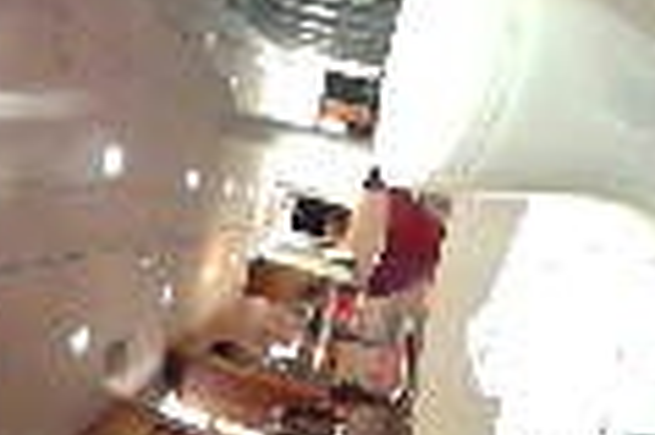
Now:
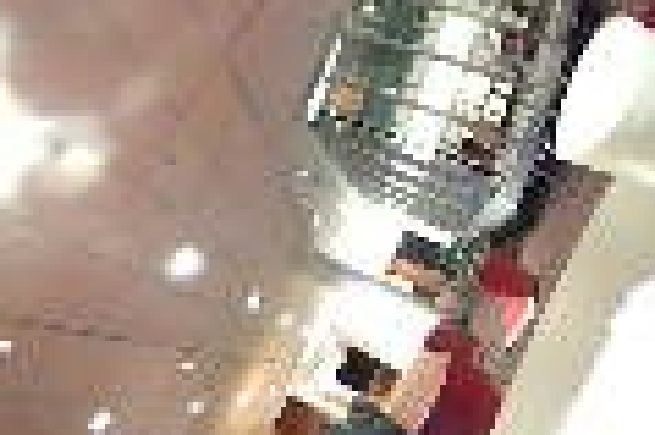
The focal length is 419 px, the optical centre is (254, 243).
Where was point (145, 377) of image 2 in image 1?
[110, 284]
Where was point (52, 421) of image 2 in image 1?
[35, 356]
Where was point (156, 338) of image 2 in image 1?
[109, 245]
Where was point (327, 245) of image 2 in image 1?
[252, 104]
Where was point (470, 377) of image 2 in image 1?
[413, 214]
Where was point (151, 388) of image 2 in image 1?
[119, 293]
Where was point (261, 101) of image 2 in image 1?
out of view
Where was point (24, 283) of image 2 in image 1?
out of view
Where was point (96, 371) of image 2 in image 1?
[61, 295]
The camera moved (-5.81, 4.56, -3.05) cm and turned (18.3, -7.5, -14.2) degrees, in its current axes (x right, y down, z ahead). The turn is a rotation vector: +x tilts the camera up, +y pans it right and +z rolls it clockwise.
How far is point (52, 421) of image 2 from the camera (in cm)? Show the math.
Same point in image 1: (35, 356)
Lens distortion: too large to triangulate
Estimated depth ~ 310.7 cm
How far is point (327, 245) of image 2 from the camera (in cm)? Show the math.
Same point in image 1: (252, 104)
Lens distortion: small
With the camera's turn undone = (252, 104) rotated by (-18.3, 7.5, 14.2) degrees = (323, 251)
Parallax in y = 251 - 245 = 6 px, too small to triangulate
Estimated depth ~ 661.7 cm
